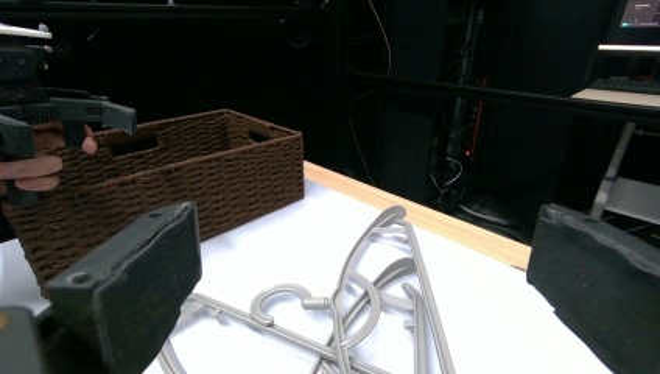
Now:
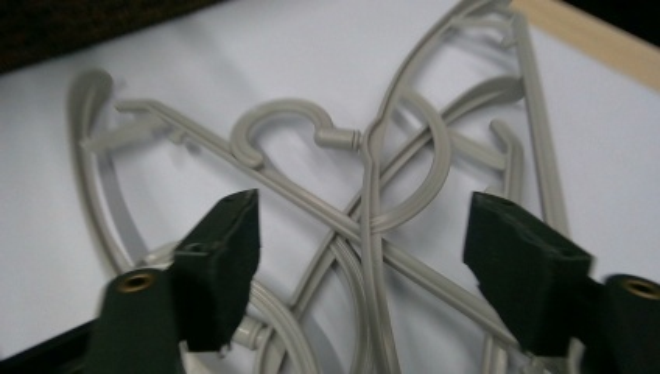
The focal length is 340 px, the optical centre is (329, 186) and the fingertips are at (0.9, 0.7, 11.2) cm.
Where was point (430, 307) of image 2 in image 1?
out of view
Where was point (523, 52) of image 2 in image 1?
[414, 243]
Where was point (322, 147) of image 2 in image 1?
[306, 309]
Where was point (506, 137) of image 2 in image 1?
[411, 291]
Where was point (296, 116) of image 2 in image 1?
[289, 293]
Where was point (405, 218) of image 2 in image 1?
[359, 340]
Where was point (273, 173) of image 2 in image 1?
[279, 328]
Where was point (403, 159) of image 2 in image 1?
[355, 311]
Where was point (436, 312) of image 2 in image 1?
out of view
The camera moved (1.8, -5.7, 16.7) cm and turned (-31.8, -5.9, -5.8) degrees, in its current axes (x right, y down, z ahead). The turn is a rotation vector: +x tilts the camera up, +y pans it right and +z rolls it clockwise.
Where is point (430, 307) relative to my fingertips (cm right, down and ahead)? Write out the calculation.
Same point in image 1: out of view, so can't triangulate
Estimated depth ≈ 17.4 cm
Right of the camera = (x - centre x) × depth / focal length = (430 - 329) × 17.4 / 340 = 5.2 cm
Down from the camera = (y - centre y) × depth / focal length = (307 - 186) × 17.4 / 340 = 6.2 cm
Offset = (right, down, depth) - fingertips = (5.2, 6.2, 17.4) - (0.9, 0.7, 11.2) = (4.3, 5.5, 6.2) cm
Between the fingers? no
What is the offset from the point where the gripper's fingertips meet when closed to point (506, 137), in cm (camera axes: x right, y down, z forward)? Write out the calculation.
Same point in image 1: (411, 291)
Lens distortion: small
With the camera's turn undone = (411, 291) rotated by (31.8, 5.9, 5.8) degrees = (446, 107)
Shift in x = 446 - 506 = -60 px
Pixels from centre = 446 - 329 = 117 px
Depth = (focal length × move right - pixels from centre × move ahead) / shift = (340 × 1.8 - 117 × 16.7) / (-60) = (612 - 1953.9) / (-60) = -1341.9 / (-60) = 22.4 cm
Right of the camera = (x - centre x) × depth / focal length = (506 - 329) × 22.4 / 340 = 11.7 cm
Down from the camera = (y - centre y) × depth / focal length = (137 - 186) × 22.4 / 340 = -3.2 cm
Offset = (right, down, depth) - fingertips = (11.7, -3.2, 22.4) - (0.9, 0.7, 11.2) = (10.8, -3.9, 11.2) cm
Between the fingers? no
